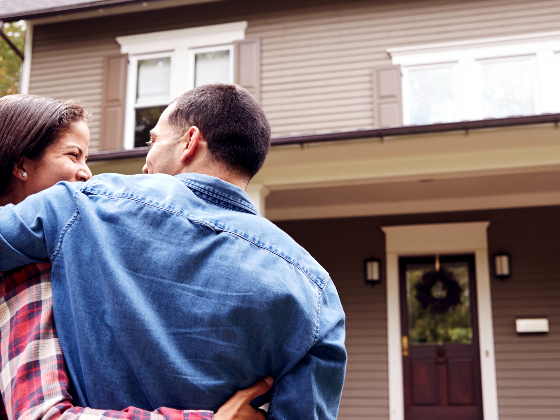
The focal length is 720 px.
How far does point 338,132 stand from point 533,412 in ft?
13.4

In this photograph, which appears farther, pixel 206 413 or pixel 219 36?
pixel 219 36

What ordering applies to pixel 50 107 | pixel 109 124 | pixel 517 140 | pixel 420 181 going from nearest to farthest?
pixel 50 107 → pixel 517 140 → pixel 420 181 → pixel 109 124

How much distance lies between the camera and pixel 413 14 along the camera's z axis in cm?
905

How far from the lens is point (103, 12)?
9788 millimetres

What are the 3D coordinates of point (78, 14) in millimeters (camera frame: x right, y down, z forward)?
(-2742, -2659, 9805)

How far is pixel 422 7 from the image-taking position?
29.7 feet

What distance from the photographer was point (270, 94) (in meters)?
9.25

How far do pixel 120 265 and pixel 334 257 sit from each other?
8059 mm

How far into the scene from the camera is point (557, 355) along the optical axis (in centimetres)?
822

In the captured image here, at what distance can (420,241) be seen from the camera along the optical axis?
8.87 m

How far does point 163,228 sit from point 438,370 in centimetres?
792

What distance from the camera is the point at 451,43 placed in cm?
877

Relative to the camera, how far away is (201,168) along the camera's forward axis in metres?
1.38

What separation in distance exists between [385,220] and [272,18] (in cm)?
303

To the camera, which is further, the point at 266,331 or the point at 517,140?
the point at 517,140

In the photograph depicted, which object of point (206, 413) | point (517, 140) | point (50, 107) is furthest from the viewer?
point (517, 140)

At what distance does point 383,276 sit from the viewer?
888 centimetres

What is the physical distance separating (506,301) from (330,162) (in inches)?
117

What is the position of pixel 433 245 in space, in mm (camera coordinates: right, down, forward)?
(1875, 434, 8815)

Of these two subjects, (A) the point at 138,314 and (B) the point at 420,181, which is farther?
(B) the point at 420,181

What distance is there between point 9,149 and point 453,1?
8380 millimetres

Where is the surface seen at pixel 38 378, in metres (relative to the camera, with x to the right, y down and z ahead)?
(-0.36, 0.25, 1.05)
